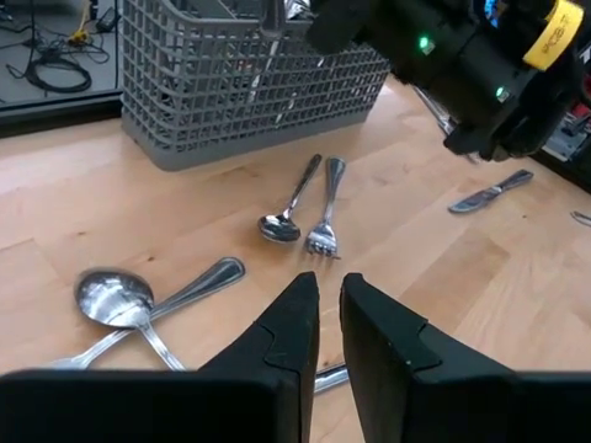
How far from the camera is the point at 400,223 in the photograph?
1.285 feet

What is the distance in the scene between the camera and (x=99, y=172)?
32.1cm

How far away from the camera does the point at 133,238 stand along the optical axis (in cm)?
28.4

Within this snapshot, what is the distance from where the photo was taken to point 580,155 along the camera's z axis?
23.09 inches

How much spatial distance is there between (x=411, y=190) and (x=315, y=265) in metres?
0.183

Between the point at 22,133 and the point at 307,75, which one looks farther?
the point at 307,75

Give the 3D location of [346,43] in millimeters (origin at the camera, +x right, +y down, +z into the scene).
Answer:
(27, -95, 215)

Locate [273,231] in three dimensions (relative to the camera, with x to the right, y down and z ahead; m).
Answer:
(-0.017, 0.008, 0.313)

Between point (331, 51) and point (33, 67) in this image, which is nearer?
point (331, 51)

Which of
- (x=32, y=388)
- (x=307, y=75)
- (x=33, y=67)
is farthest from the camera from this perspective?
(x=33, y=67)

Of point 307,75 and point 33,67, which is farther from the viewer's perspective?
point 33,67

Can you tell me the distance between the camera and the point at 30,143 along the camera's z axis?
323 mm

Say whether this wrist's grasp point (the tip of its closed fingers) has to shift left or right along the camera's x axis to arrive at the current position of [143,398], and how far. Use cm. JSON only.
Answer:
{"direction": "left", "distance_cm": 2.3}

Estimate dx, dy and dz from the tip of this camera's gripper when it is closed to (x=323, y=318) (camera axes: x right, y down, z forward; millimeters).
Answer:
(10, 48, 172)

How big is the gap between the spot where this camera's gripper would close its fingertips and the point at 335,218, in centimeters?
26.0

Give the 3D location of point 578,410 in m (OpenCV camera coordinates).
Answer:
(0.025, 0.017, 0.035)

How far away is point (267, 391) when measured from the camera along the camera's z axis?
0.034m

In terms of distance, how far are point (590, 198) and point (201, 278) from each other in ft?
1.875

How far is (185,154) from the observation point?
0.346 m

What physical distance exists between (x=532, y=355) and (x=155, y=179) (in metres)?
0.337

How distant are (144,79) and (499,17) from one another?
256 millimetres

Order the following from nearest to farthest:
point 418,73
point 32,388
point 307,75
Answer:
point 32,388 → point 418,73 → point 307,75

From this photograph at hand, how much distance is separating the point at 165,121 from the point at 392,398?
29.7 centimetres

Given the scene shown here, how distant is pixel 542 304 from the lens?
36.3cm

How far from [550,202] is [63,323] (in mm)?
560

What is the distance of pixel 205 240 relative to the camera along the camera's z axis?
0.302 m

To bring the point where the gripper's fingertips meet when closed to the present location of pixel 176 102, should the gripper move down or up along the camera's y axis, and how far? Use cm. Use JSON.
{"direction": "up", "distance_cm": 11.1}
